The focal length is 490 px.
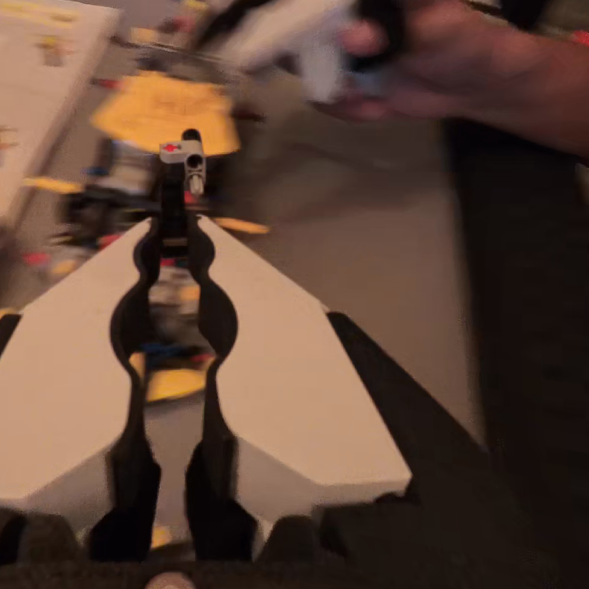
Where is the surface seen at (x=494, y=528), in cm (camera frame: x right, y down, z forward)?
(2.3, 2.9, 7.0)

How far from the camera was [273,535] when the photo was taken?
62 millimetres

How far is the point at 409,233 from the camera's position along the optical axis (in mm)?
346

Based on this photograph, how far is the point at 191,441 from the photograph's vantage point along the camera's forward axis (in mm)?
220

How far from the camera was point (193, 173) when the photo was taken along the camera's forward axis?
0.162 metres

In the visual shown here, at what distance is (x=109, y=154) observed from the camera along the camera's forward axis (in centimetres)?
26.6

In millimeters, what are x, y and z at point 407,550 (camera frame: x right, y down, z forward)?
(12, 30, 65)

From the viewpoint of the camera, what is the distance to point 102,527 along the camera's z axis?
0.185 m

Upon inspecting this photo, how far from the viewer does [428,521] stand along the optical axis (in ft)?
0.225

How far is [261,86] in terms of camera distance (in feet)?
1.282

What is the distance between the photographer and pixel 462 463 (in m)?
0.077
